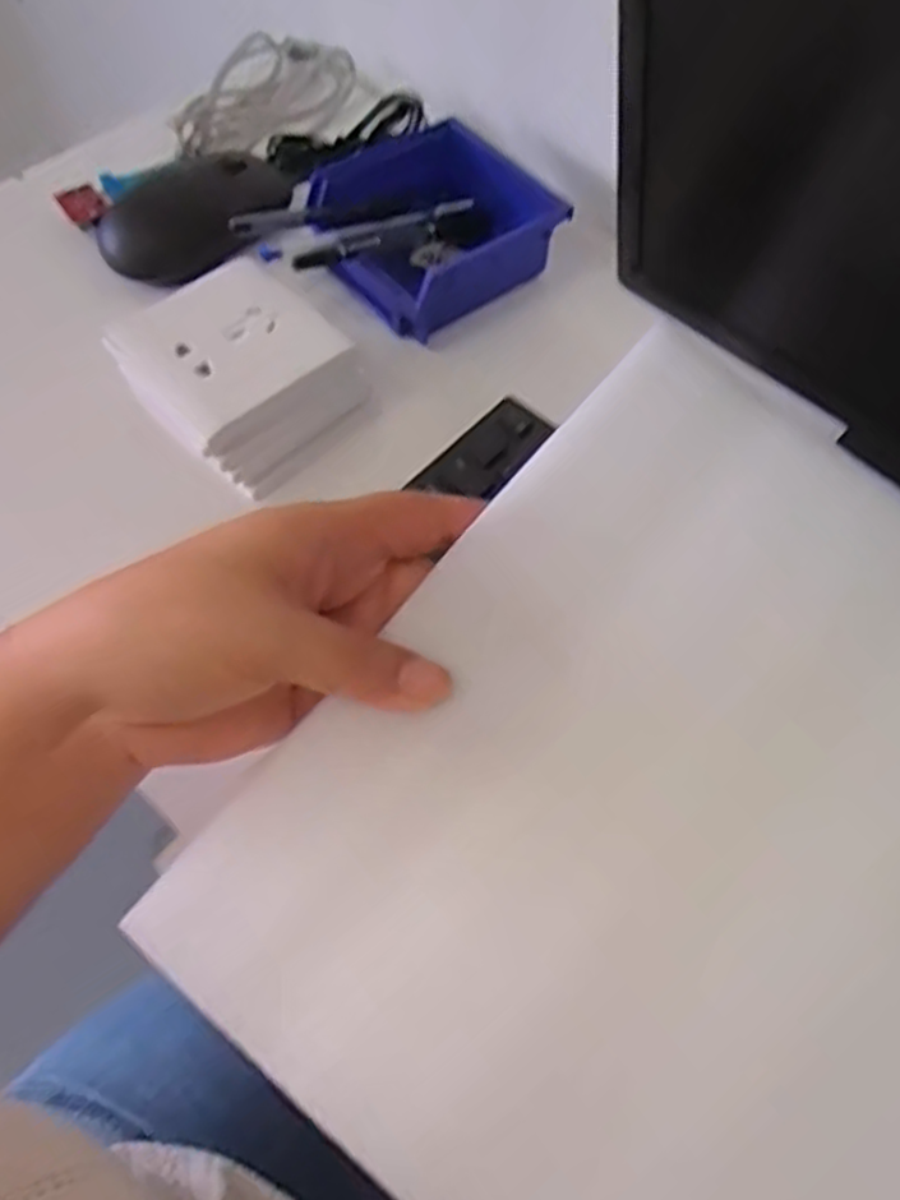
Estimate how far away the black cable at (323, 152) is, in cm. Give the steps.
Edge pixels: (268, 163), (423, 106)
Actual size ≈ 10.4 cm
Size in pixels = √((423 − 268)² + (163 − 106)²) = 165 px
Focal length ≈ 910 px
Distance from the camera = focal length × actual size ÷ size in pixels = 910 × 10.4 ÷ 165 = 57.4 cm
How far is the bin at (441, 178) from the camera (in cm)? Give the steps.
Edge pixels: (335, 276), (521, 168)
Actual size ≈ 12.4 cm
Size in pixels = √((521 − 335)² + (276 − 168)²) = 215 px
Distance from the camera = focal length × actual size ÷ size in pixels = 910 × 12.4 ÷ 215 = 52.5 cm
